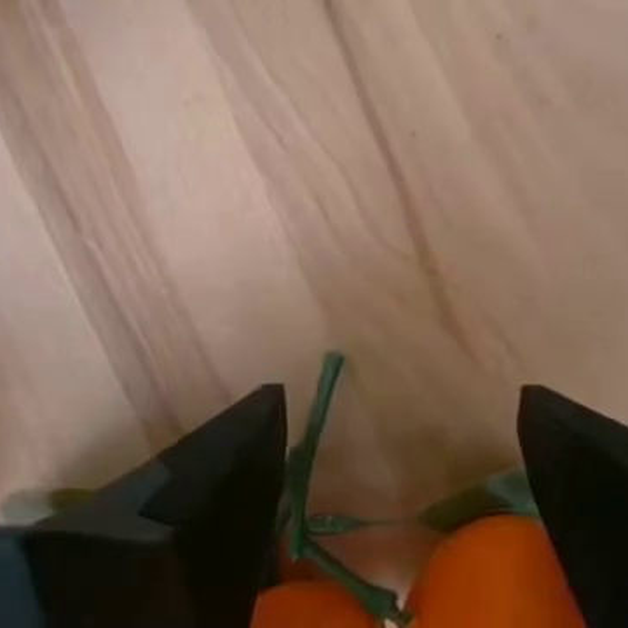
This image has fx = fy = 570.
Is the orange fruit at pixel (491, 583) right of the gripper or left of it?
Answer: right
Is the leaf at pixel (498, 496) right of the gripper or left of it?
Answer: right
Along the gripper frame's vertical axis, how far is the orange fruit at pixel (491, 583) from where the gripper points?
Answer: down by 18mm
